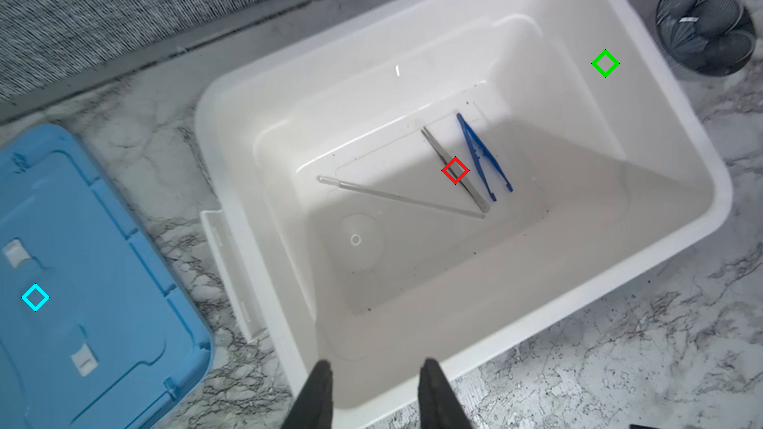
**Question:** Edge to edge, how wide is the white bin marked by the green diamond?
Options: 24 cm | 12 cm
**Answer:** 24 cm

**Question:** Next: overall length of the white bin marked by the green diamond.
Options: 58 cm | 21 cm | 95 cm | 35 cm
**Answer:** 35 cm

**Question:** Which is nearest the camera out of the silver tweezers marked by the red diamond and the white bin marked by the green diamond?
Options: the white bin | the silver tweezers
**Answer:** the white bin

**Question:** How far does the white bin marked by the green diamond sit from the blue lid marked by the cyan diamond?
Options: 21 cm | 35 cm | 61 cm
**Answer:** 61 cm

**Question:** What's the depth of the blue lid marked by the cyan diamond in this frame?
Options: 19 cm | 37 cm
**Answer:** 37 cm

